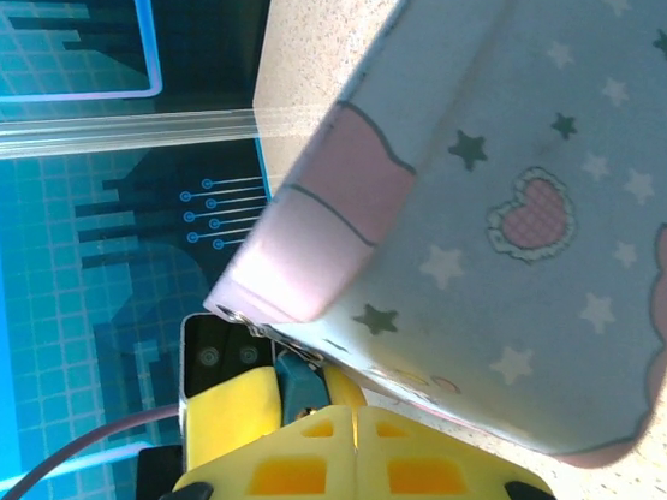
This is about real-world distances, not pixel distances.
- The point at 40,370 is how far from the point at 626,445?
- Just about 79.3 centimeters.
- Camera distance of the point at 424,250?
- About 7.3 centimeters.
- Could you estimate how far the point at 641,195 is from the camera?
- 8.4 centimeters or so.
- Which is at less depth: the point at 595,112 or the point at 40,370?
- The point at 595,112 is nearer.
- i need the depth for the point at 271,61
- About 63.1 centimeters from the camera.
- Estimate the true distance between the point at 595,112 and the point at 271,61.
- Around 60.6 centimeters.
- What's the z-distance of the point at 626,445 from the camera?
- Around 7.9 centimeters.
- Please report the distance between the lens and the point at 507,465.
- Roughly 6.6 centimeters.
